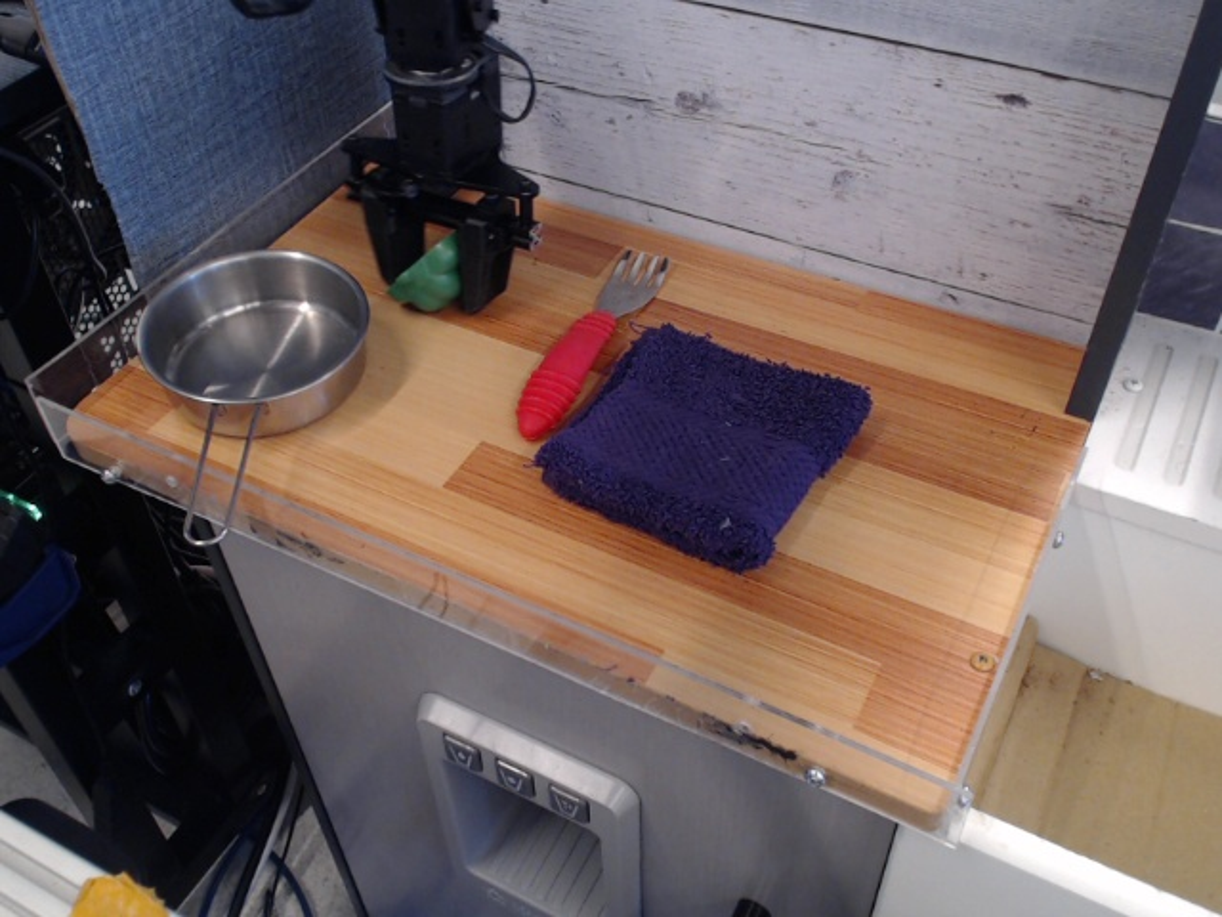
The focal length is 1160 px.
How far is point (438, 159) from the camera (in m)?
0.511
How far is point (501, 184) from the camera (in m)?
0.512
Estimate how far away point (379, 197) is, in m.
0.537
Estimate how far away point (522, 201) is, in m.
0.514
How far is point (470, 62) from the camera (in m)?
0.502
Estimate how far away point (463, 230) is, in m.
0.523
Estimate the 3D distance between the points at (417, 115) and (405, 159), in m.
0.024
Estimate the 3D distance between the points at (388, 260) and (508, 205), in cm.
7.0
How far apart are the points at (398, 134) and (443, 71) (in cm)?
4.0
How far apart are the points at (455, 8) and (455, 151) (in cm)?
6.1
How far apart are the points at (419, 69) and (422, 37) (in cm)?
1.4
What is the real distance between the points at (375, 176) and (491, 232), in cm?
6.7
